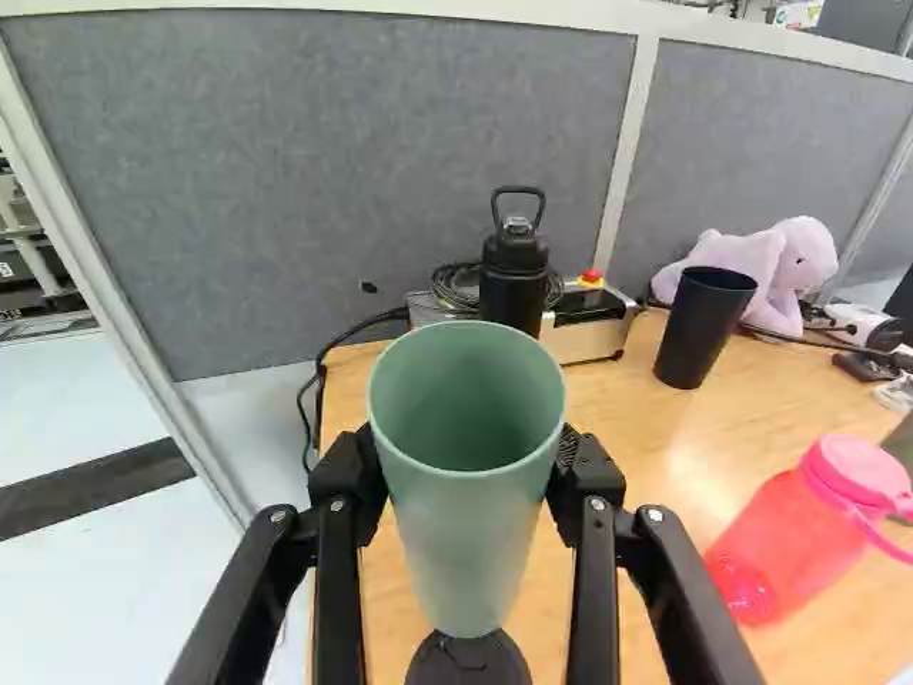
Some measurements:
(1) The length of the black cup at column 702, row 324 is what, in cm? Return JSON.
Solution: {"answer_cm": 17.9}
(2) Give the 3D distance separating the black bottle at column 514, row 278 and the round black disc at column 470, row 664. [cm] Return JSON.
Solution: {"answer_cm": 32.4}
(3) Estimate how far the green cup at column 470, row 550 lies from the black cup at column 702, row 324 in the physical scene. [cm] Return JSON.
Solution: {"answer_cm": 47.1}
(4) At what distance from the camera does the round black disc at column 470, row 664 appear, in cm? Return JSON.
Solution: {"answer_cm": 25.0}
